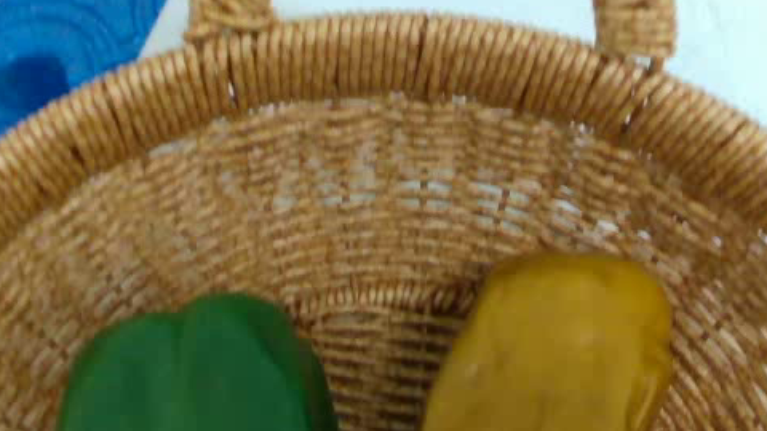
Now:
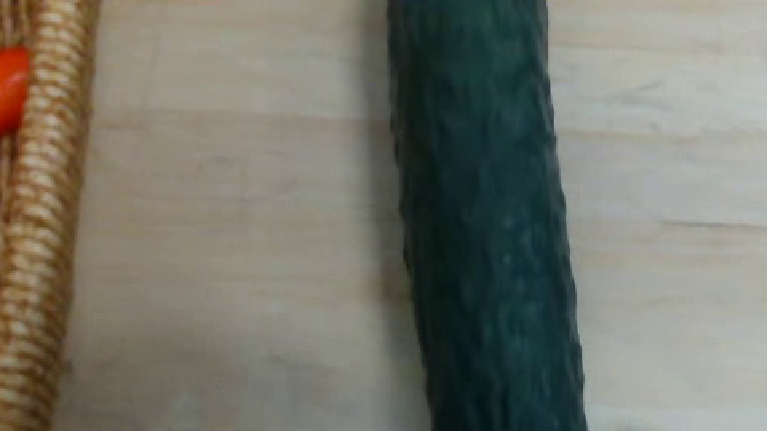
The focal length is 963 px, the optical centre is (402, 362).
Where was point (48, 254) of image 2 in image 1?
out of view
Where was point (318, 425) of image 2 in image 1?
out of view
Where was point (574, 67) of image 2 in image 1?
out of view
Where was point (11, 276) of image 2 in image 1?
out of view
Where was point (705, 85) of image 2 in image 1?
out of view
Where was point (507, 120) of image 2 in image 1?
out of view
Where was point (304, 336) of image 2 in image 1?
out of view
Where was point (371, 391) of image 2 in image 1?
out of view
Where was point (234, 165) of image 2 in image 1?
out of view
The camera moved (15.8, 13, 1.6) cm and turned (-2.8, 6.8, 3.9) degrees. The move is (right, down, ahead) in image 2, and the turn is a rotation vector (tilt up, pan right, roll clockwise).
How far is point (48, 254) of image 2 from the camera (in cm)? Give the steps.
In image 1: out of view, so can't triangulate
Estimated depth ~ 16.2 cm
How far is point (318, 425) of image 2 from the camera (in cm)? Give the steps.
In image 1: out of view, so can't triangulate
Estimated depth ~ 23.2 cm
